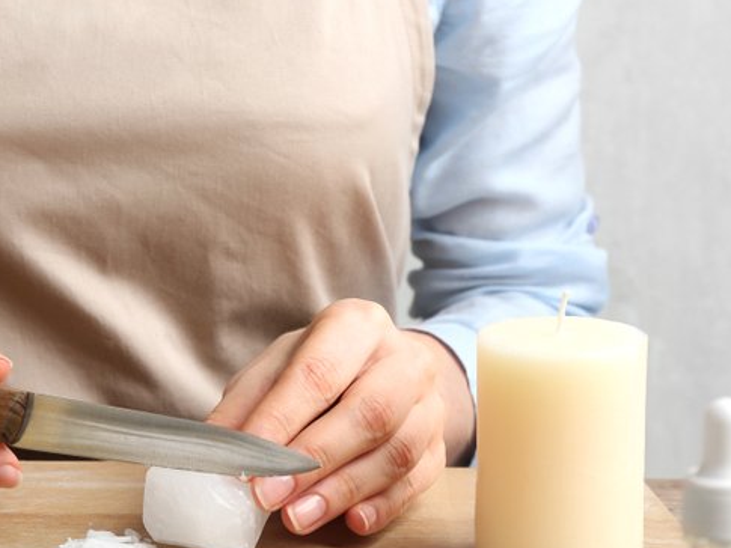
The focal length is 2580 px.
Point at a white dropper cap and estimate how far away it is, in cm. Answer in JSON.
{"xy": [725, 481], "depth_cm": 86.2}
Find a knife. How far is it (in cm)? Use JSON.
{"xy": [124, 432], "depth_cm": 112.0}
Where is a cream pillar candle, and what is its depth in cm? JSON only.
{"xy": [561, 452], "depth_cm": 108.0}
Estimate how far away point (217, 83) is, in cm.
129.2
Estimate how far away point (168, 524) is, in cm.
112.1
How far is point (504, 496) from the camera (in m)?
1.09
